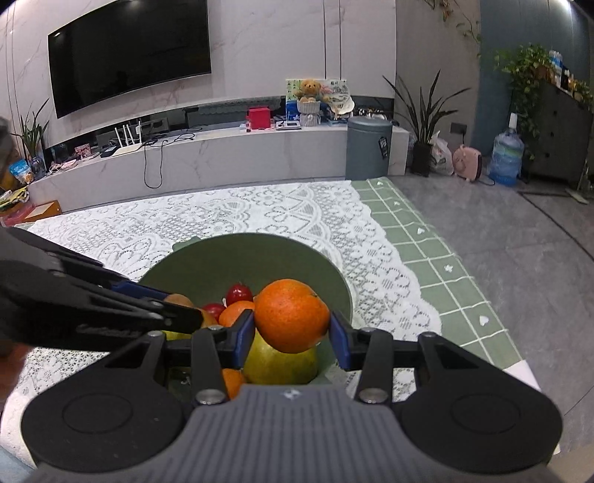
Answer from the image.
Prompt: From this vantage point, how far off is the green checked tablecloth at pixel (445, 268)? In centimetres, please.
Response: 36 centimetres.

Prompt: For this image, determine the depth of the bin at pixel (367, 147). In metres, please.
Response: 1.37 metres.

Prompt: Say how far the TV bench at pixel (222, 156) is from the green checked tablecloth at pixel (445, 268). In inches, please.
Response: 58 inches.

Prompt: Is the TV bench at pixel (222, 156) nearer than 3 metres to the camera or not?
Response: Yes.

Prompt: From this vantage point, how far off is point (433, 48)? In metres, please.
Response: 1.41 metres.

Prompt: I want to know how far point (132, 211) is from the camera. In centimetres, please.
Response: 55 centimetres.

